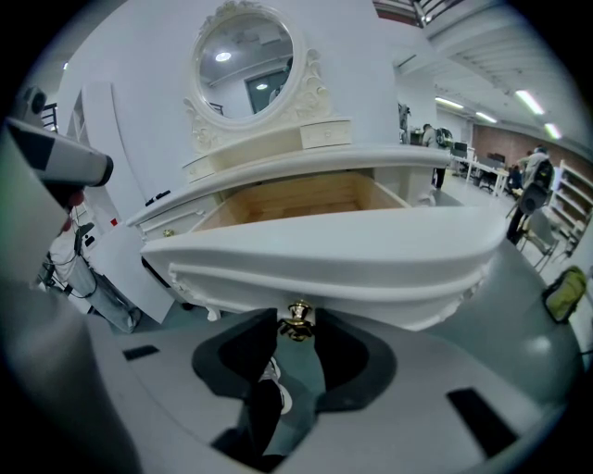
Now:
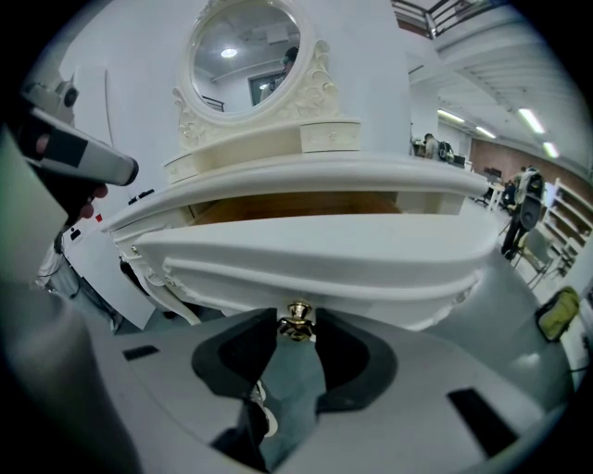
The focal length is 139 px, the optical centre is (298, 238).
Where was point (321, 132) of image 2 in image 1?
[317, 131]
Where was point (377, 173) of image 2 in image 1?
[349, 157]
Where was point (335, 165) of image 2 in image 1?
[323, 154]
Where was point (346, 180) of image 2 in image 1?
[330, 163]
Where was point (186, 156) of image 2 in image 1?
[202, 158]
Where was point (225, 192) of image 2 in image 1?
[253, 177]
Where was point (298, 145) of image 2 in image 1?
[299, 143]
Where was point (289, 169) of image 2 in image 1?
[295, 159]
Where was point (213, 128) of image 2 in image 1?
[224, 132]
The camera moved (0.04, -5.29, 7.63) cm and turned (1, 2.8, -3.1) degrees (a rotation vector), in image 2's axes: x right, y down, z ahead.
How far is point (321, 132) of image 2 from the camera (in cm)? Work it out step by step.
Match in image 1: (317, 131)
Lens distortion: too large to triangulate
Depth by eye ≈ 32.2 cm
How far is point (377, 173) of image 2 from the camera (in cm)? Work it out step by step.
Match in image 1: (349, 157)
Lens distortion: too large to triangulate
Depth by eye ≈ 10.7 cm
